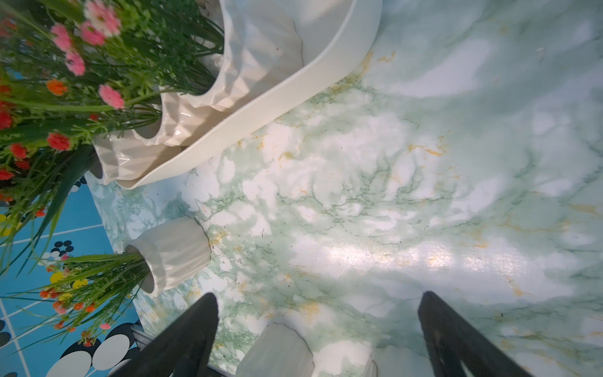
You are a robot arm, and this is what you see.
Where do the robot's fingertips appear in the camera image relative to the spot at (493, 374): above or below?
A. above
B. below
A
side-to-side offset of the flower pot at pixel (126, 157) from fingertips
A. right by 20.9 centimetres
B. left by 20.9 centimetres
B
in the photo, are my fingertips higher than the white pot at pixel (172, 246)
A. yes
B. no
B
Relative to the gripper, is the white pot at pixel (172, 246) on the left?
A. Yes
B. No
A
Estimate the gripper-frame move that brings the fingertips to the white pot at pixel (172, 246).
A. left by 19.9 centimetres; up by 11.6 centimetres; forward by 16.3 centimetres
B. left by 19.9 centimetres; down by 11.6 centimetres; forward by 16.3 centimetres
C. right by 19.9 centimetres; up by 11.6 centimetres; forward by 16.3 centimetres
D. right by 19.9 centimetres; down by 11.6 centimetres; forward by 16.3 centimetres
B
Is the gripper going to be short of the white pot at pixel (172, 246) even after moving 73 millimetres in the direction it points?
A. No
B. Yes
B
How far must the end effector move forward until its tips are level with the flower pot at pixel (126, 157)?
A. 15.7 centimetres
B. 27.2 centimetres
A
